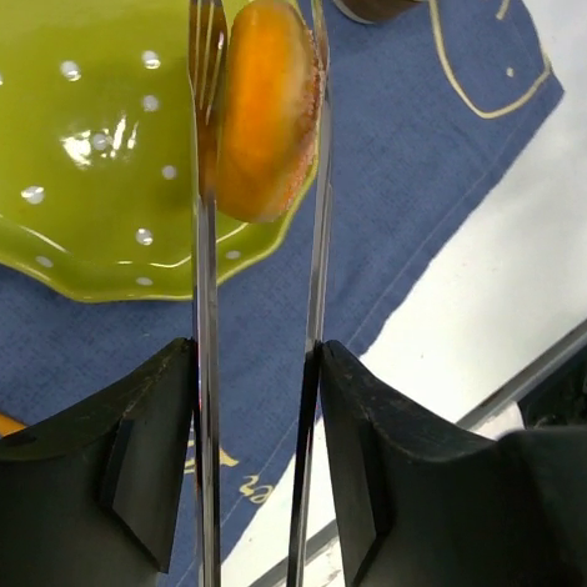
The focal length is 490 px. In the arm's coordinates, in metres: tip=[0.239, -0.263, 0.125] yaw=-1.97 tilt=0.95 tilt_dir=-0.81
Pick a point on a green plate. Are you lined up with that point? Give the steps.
Green plate: at (36, 108)
Going straight down, the gripper lands at: (157, 321)
Gap right in the image ~ -0.054 m
Gap up in the image ~ 0.094 m
Image right, in the arm's axes = (cos(yaw), sin(yaw)) = (cos(-1.97), sin(-1.97)) = (-0.389, -0.921)
Image up, in the arm's axes = (-sin(yaw), cos(yaw)) = (0.921, -0.389)
Move = gap right * image right + gap up * image up = -0.054 * (-0.389, -0.921) + 0.094 * (0.921, -0.389) = (0.108, 0.013) m
Goal = tip + move = (0.239, -0.263) + (0.108, 0.013) = (0.347, -0.250) m
Distance to move = sqrt(0.108**2 + 0.013**2) = 0.109 m
Lined up (within 0.02 m)? 0.109 >= 0.02, so no
